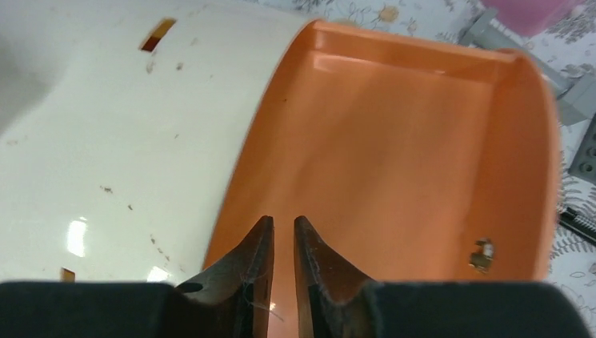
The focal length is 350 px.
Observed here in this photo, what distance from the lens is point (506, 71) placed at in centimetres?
16.8

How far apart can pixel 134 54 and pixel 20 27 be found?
6.3 cm

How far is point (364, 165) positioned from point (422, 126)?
3.7cm

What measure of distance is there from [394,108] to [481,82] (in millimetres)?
45

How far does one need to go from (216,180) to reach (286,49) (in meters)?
0.058

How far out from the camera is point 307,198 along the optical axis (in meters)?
0.184

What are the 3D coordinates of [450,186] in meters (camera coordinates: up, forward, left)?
(-0.009, 0.182, -0.079)

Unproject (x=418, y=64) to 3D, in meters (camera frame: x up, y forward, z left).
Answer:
(0.054, 0.182, -0.061)

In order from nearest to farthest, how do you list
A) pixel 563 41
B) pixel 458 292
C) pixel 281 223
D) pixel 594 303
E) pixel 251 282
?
pixel 458 292
pixel 251 282
pixel 281 223
pixel 594 303
pixel 563 41

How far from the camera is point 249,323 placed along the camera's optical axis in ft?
0.245

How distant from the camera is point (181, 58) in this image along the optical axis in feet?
0.451

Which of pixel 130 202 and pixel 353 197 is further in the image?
pixel 353 197

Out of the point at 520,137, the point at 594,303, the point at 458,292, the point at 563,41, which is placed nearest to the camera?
the point at 458,292

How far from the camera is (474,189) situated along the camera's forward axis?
17.8 cm

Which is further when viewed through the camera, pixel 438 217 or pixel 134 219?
pixel 438 217

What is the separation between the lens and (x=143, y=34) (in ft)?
0.480

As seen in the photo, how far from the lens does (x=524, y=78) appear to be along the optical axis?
155mm

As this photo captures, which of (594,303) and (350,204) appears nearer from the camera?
(350,204)

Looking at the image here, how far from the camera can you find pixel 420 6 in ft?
1.253

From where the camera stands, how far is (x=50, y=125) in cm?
13.9

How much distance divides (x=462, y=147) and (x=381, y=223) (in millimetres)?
58

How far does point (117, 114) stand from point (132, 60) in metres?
0.024

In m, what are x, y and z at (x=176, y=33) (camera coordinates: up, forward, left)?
(0.057, 0.145, 0.051)
